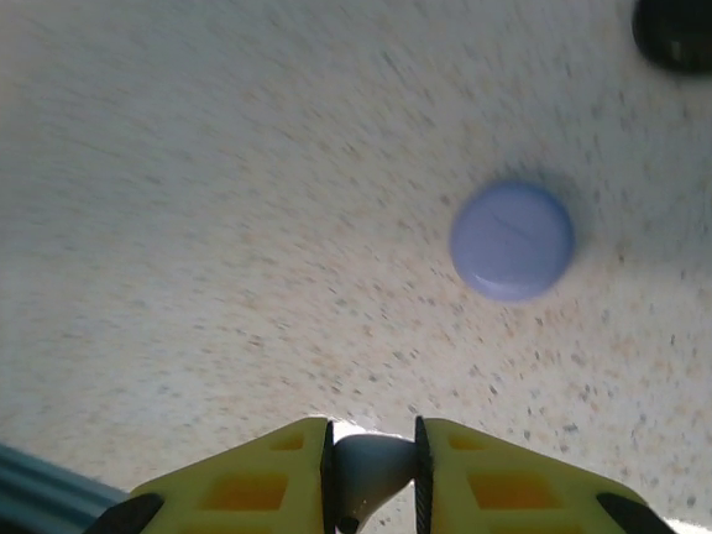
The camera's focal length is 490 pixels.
<question>What distance is pixel <299, 113> from the camera at?
Options: 5.5 inches | 3.1 inches | 9.8 inches</question>
<answer>9.8 inches</answer>
<question>What distance is the round lavender case at <514, 241> from the camera at?
Options: 3.8 inches | 26.8 inches | 7.4 inches | 14.0 inches</question>
<answer>7.4 inches</answer>
<question>What distance is the small pale earbud at <365, 480> from the camera at?
Options: 0.8 inches | 1.6 inches | 3.2 inches</question>
<answer>3.2 inches</answer>
